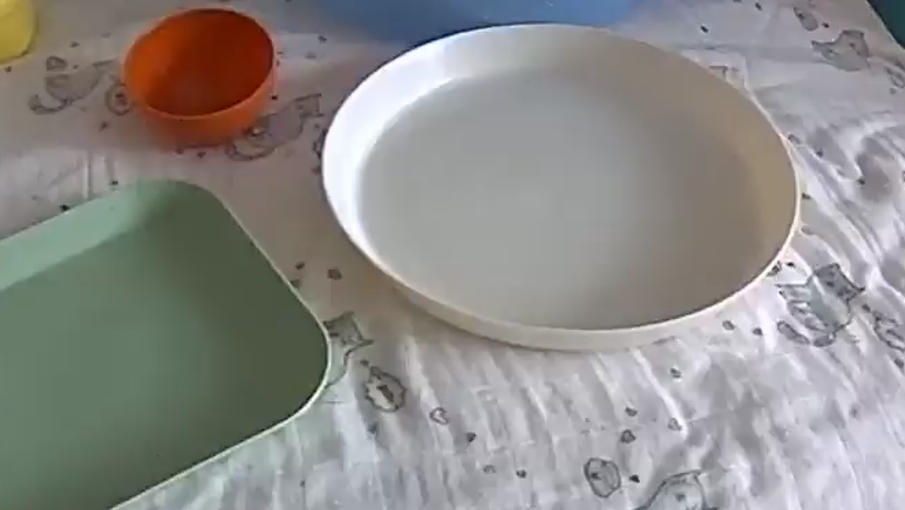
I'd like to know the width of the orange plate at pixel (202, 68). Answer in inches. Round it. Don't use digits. Three inches
